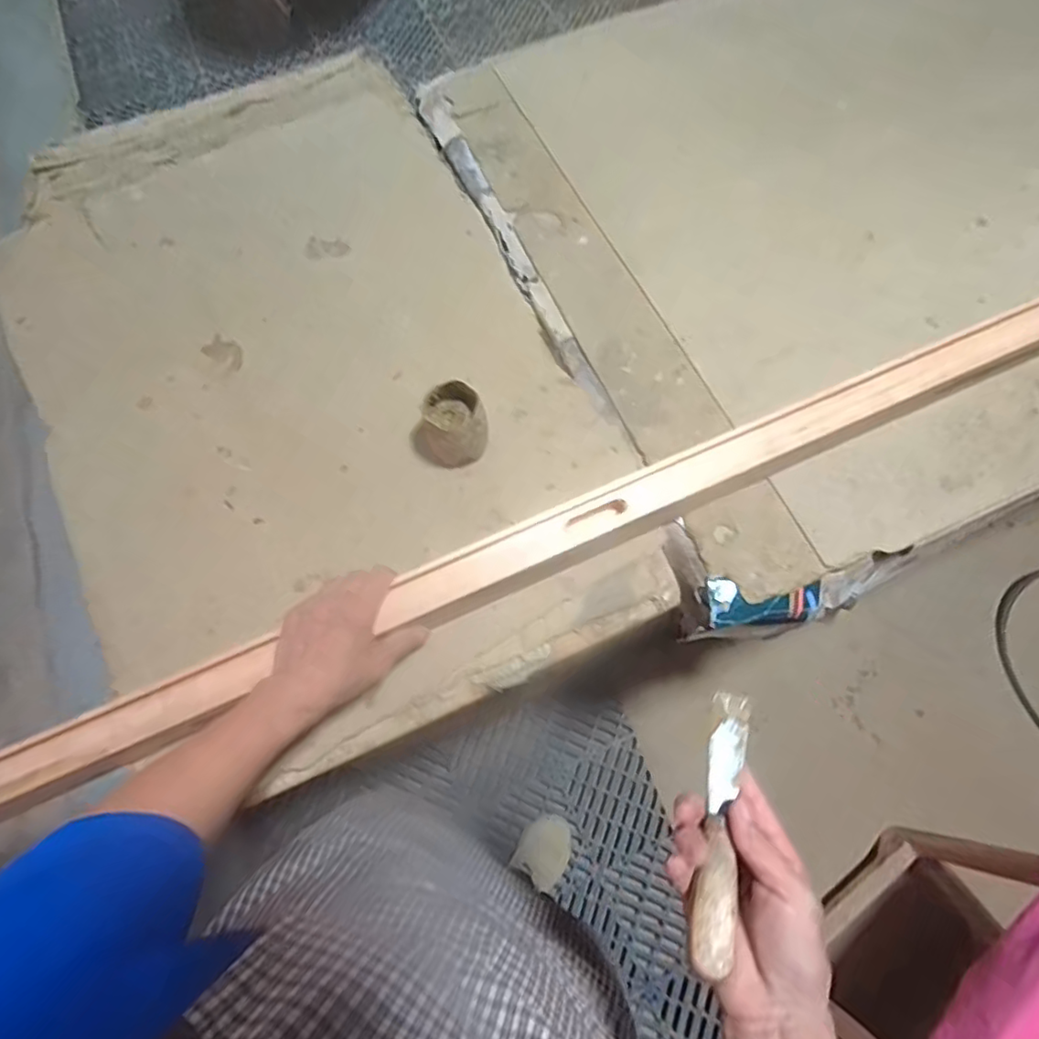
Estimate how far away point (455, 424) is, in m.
0.560
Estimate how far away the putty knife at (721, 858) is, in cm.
36.8
